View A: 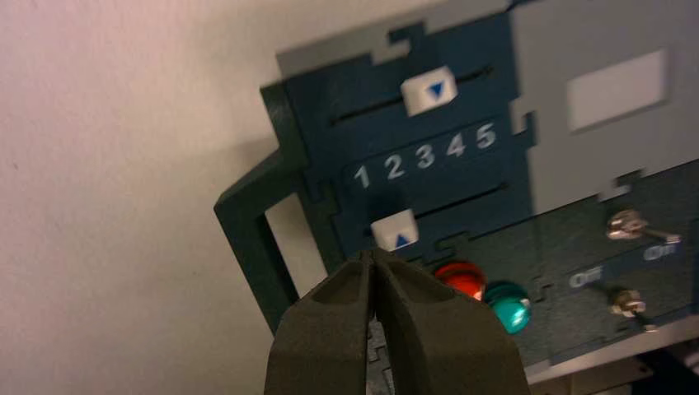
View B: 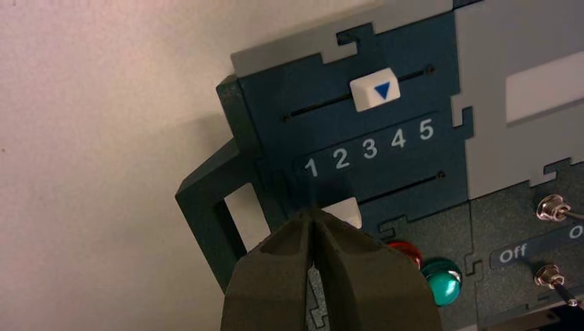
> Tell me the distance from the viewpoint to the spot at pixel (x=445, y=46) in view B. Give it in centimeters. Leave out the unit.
13.4
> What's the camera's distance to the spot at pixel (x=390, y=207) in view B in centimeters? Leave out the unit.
15.9
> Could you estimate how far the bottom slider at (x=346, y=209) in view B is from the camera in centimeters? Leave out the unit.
14.6
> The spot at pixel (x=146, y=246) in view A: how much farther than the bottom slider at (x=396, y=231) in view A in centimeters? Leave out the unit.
8.9
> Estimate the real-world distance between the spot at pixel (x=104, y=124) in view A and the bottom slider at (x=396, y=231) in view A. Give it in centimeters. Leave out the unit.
19.1
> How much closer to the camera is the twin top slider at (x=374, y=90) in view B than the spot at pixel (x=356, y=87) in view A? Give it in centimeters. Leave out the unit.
2.6
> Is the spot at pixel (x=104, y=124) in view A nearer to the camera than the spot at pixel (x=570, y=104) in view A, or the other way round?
spot at pixel (x=570, y=104) in view A
